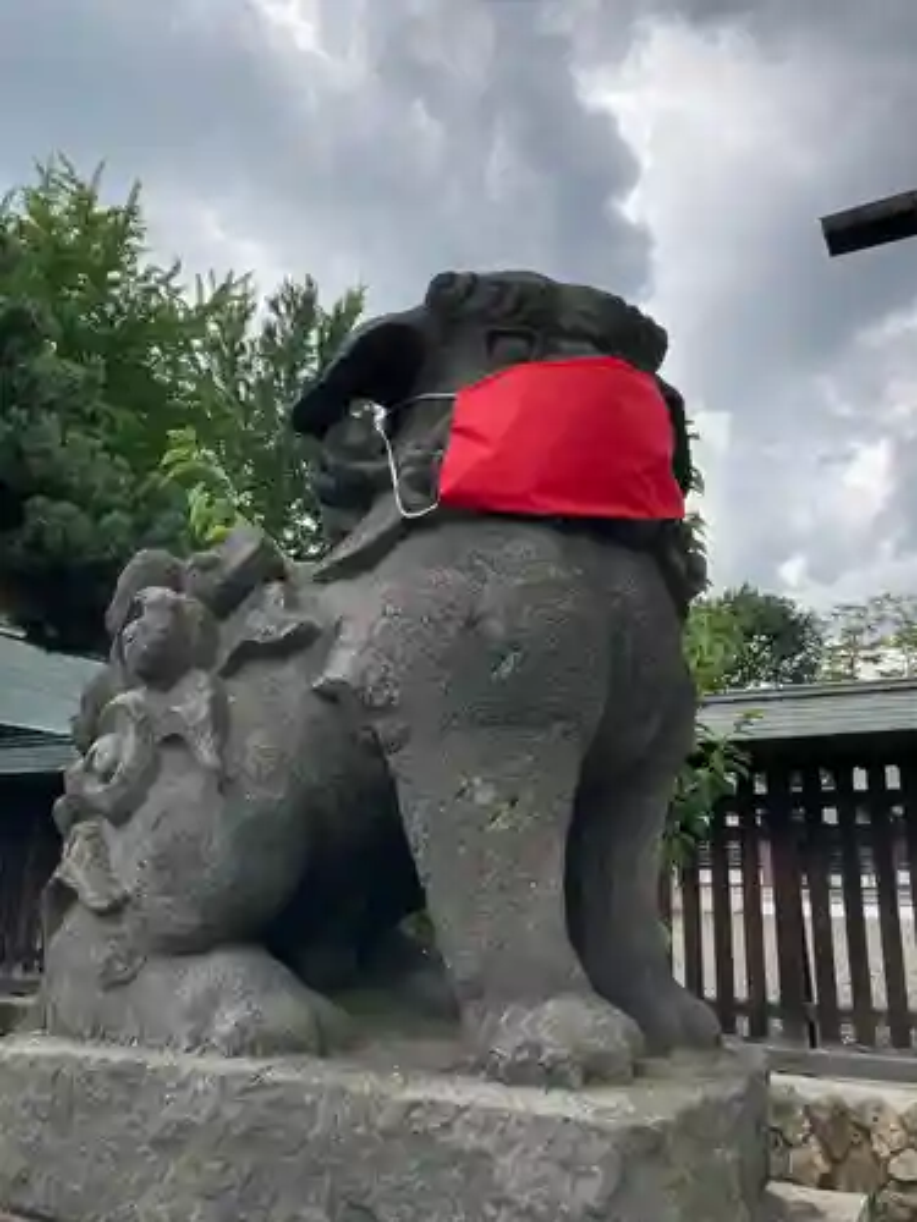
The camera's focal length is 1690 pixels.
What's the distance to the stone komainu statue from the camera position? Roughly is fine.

It's about 2.0 m away.

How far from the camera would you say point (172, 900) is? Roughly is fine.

Approximately 2.0 m.

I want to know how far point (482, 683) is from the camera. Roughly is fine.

Roughly 1.9 m.

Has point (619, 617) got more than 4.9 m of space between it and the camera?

No.

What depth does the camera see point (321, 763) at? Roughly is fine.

I'd estimate 2.0 m.

